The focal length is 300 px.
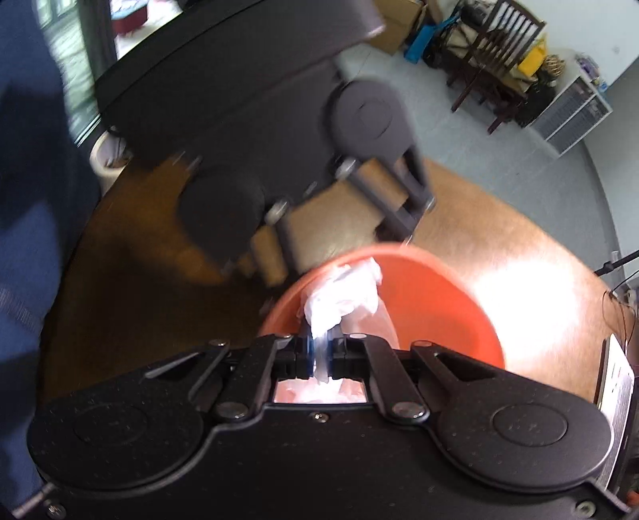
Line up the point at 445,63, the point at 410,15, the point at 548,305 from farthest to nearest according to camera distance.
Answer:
the point at 445,63
the point at 410,15
the point at 548,305

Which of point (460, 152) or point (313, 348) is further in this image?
point (460, 152)

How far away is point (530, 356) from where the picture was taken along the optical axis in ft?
1.22

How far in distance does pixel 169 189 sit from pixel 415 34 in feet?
8.20

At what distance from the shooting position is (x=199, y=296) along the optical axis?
0.924 feet

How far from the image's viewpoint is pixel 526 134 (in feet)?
7.09

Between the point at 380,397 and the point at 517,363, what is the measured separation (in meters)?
0.43

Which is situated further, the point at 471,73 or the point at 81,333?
the point at 471,73

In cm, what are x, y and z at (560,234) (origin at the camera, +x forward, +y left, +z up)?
(173.7, -180.4, 18.1)

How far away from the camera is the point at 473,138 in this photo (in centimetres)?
180.7

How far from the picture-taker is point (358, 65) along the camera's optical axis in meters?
1.76

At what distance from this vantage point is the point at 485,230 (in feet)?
1.43

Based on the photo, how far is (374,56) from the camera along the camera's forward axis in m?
1.89

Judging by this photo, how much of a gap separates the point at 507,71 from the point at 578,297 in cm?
213.1

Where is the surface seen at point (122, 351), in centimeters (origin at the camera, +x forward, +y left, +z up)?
(23.5, 19.6, -9.1)

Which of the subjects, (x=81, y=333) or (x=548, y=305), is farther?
(x=548, y=305)

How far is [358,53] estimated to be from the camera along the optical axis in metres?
1.85

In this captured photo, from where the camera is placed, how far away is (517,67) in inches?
63.95

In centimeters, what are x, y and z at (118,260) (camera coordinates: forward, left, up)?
(26.4, 21.7, -0.2)

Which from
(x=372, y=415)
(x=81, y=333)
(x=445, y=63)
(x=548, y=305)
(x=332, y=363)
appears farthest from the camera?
(x=445, y=63)

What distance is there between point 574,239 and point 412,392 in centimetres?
266.2

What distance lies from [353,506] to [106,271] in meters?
0.32

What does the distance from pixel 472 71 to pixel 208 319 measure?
2473 mm
